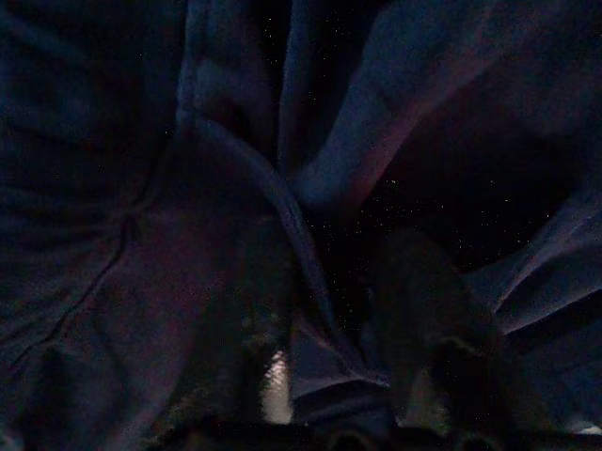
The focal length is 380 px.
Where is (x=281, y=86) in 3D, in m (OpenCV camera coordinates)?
(-0.004, -0.028, 0.079)

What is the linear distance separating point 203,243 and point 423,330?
0.207 ft

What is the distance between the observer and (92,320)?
0.379 feet

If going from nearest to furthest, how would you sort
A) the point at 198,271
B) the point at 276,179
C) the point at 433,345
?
the point at 433,345 → the point at 276,179 → the point at 198,271

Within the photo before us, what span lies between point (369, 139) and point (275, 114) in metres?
0.022

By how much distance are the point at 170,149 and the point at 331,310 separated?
5.2 centimetres

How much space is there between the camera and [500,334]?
0.062m

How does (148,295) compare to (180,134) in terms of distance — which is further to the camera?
(148,295)

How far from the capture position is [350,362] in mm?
88

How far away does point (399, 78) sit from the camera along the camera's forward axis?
69mm

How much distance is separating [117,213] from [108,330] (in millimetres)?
43

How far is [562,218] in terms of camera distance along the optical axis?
0.306ft

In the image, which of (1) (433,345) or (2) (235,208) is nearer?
(1) (433,345)

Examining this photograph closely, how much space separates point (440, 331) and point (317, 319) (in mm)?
31

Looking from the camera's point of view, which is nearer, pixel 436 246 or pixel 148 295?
pixel 436 246

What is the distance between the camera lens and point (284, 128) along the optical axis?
0.260 ft

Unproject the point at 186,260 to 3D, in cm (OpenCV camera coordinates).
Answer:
(-3.1, 1.1, 10.7)

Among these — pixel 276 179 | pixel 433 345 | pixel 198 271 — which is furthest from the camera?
pixel 198 271

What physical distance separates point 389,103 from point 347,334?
0.050 m

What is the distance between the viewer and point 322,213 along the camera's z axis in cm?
8.5

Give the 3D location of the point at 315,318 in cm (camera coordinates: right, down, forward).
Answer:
(0.3, 2.1, 8.5)

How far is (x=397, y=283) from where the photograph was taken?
73 mm

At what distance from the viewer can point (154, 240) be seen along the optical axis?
0.342ft
